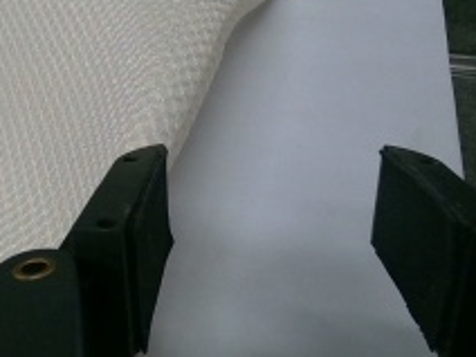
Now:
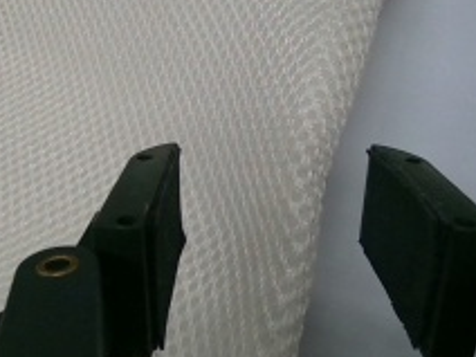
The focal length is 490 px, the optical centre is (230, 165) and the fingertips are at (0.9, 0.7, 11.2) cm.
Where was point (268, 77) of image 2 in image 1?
[113, 99]
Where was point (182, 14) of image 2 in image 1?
[44, 50]
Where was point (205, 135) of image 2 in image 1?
[59, 157]
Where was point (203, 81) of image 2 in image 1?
[60, 108]
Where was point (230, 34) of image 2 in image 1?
[84, 63]
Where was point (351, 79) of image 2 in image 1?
[190, 101]
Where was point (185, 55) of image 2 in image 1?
[45, 86]
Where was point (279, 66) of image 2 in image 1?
[123, 88]
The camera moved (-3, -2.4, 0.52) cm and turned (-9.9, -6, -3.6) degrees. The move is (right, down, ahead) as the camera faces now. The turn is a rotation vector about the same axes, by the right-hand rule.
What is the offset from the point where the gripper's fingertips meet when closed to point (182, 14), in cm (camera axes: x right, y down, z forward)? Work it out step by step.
In image 1: (44, 50)
Lens distortion: small
Without the rotation = (44, 50) rotated by (9.9, 6, 3.6) degrees = (102, -49)
Shift in x = 102 − 182 = -80 px
Pixels from centre = 102 − 230 = -128 px
Depth = (focal length × move right − pixels from centre × move ahead) / shift = (490 × (-3) − (-128) × 0.52) / (-80) = (-1470 − (-66.56)) / (-80) = -1403.44 / (-80) = 17.5 cm
Right of the camera = (x − centre x) × depth / focal length = (182 − 230) × 17.5 / 490 = -1.7 cm
Down from the camera = (y − centre y) × depth / focal length = (14 − 165) × 17.5 / 490 = -5.4 cm
Offset = (right, down, depth) − fingertips = (-1.7, -5.4, 17.5) − (0.9, 0.7, 11.2) = (-2.6, -6.1, 6.3) cm
Would the fingertips close on that exact spot? no
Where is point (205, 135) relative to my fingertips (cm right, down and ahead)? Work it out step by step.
In image 1: (59, 157)
Lens distortion: small
Without the rotation = (59, 157) rotated by (9.9, 6, 3.6) degrees = (116, 64)
Shift in x = 116 − 205 = -89 px
Pixels from centre = 116 − 230 = -114 px
Depth = (focal length × move right − pixels from centre × move ahead) / shift = (490 × (-3) − (-114) × 0.52) / (-89) = (-1470 − (-59.28)) / (-89) = -1410.72 / (-89) = 15.9 cm
Right of the camera = (x − centre x) × depth / focal length = (205 − 230) × 15.9 / 490 = -0.8 cm
Down from the camera = (y − centre y) × depth / focal length = (135 − 165) × 15.9 / 490 = -1.0 cm
Offset = (right, down, depth) − fingertips = (-0.8, -1.0, 15.9) − (0.9, 0.7, 11.2) = (-1.7, -1.7, 4.7) cm
Would the fingertips close on that exact spot? no
